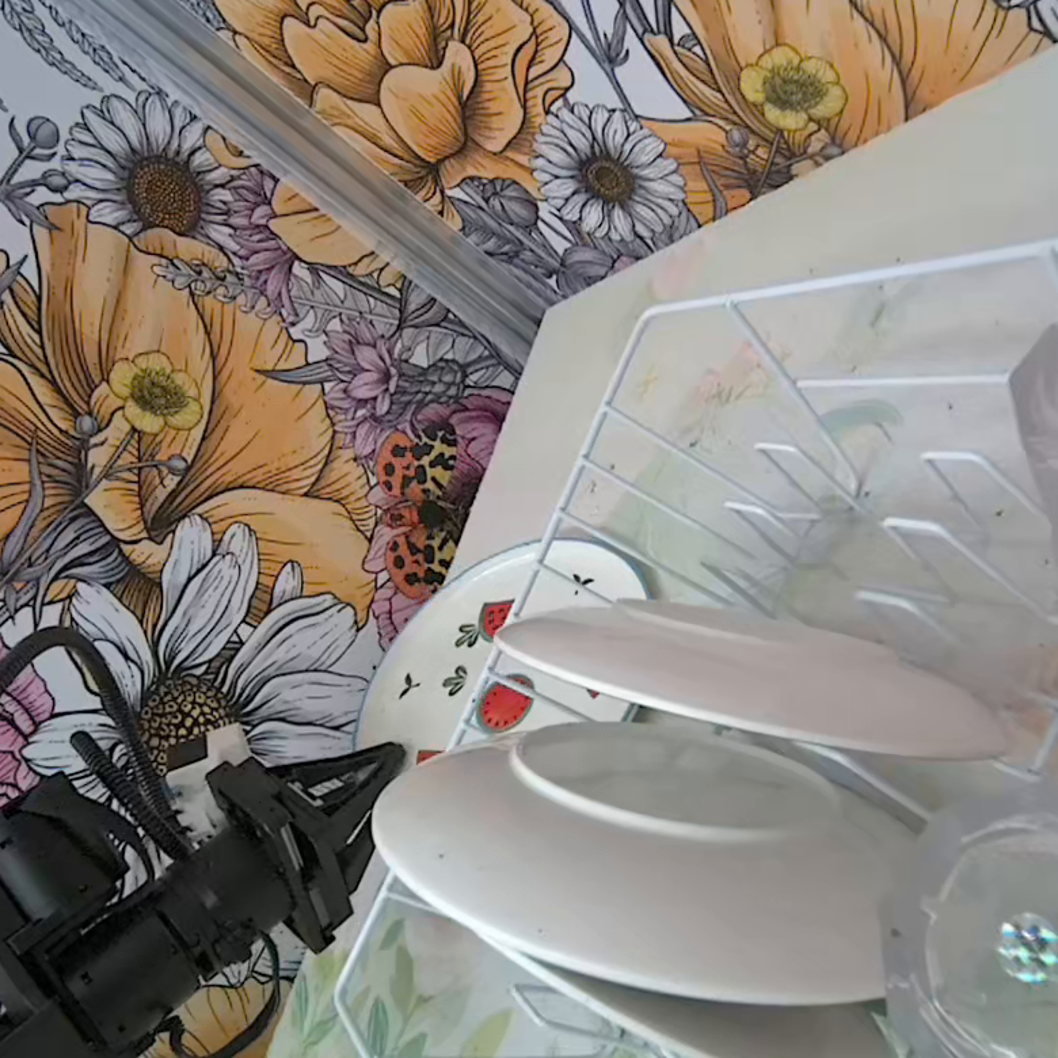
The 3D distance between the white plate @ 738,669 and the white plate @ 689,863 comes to 0.05 metres.
